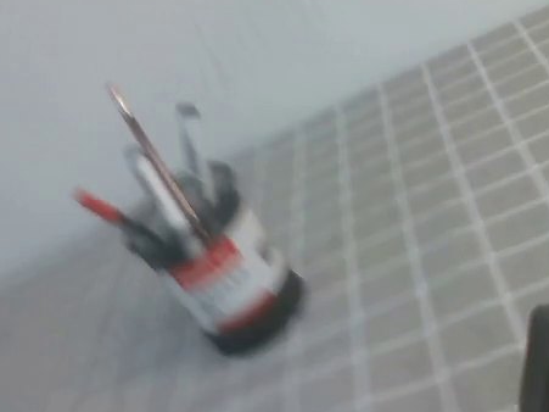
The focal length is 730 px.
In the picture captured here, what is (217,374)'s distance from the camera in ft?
1.744

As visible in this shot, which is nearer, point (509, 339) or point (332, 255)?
point (509, 339)

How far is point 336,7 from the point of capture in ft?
2.494

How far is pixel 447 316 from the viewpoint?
0.436 meters

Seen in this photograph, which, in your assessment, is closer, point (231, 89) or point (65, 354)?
point (65, 354)

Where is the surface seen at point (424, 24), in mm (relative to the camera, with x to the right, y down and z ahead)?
(154, -186, 759)

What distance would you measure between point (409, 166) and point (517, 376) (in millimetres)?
267

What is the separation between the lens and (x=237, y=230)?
0.500 metres

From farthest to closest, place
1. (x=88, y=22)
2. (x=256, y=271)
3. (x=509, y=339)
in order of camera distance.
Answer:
1. (x=88, y=22)
2. (x=256, y=271)
3. (x=509, y=339)

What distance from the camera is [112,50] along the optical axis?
0.804 meters

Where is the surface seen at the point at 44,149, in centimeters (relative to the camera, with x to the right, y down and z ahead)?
(-26.6, -6.5, 87.1)

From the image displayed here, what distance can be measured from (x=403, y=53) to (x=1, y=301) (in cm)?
57.2

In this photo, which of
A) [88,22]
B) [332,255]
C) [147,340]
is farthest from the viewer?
[88,22]

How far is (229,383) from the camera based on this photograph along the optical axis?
51.5 centimetres

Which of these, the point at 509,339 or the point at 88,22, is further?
the point at 88,22

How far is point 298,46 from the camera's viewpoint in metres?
0.784

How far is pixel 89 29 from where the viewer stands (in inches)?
31.27

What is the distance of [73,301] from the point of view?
2.614 feet

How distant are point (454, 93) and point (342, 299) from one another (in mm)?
263

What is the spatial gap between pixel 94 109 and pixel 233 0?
0.668 feet

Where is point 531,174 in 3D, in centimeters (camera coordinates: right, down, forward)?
(17.7, -2.1, 50.2)

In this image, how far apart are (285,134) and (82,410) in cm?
36.9

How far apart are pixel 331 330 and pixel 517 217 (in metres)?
0.143
